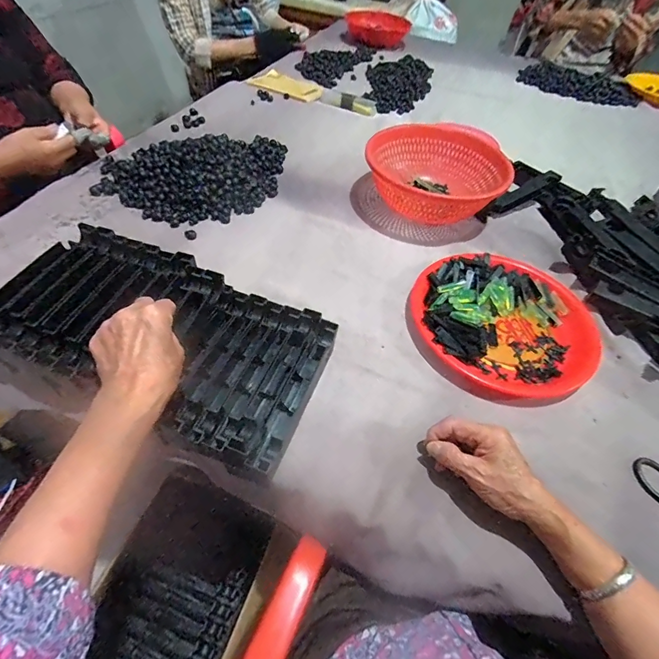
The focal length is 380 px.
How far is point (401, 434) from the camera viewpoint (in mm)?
454

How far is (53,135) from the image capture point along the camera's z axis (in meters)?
0.72

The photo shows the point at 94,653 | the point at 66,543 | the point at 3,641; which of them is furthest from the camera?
the point at 94,653

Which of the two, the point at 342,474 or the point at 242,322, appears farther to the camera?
the point at 242,322

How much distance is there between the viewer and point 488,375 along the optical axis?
505 mm

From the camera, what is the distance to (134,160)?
73.1 cm

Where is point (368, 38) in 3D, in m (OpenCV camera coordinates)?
(0.141, -1.061, 1.395)

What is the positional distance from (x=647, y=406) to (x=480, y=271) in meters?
0.28

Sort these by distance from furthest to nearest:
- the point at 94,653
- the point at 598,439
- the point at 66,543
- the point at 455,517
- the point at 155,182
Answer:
the point at 155,182
the point at 94,653
the point at 598,439
the point at 455,517
the point at 66,543

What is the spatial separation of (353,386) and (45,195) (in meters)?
0.64

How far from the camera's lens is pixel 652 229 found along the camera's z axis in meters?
0.69

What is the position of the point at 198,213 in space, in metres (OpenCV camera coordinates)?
(-0.232, -0.206, 0.677)

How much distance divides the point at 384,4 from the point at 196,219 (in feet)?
6.84

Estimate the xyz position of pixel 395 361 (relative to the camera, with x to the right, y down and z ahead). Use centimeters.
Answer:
(8.9, 4.4, 51.9)

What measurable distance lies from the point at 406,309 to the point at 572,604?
0.37 m

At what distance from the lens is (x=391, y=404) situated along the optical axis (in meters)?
0.48

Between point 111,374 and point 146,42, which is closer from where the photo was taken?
point 111,374

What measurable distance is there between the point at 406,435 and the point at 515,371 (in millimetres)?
189

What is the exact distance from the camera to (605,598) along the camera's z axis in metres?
0.33

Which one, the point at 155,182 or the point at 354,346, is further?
the point at 155,182

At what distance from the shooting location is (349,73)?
3.933 ft

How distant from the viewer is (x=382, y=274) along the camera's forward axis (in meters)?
0.62

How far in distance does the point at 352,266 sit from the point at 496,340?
0.806ft
